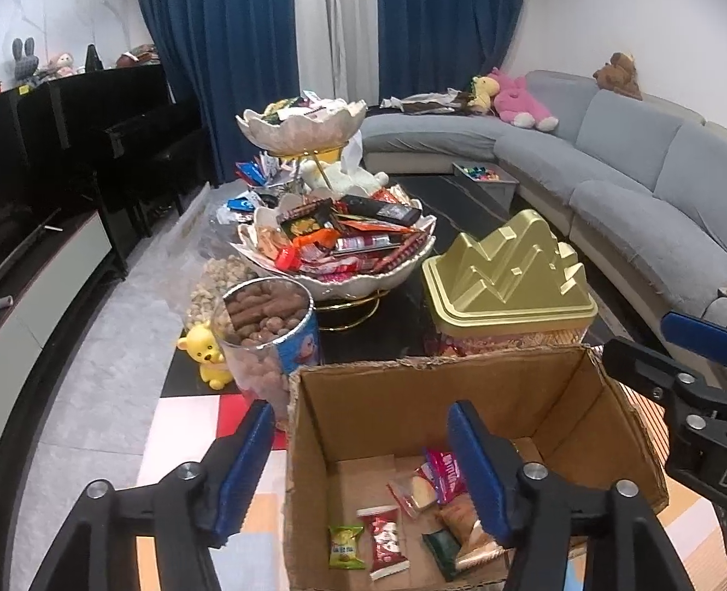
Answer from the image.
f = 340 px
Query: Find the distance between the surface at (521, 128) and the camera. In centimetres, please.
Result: 173.0 cm
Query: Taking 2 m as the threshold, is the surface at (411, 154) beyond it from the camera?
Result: nope
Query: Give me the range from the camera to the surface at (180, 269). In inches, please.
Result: 15.0 in
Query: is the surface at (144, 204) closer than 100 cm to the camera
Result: nope
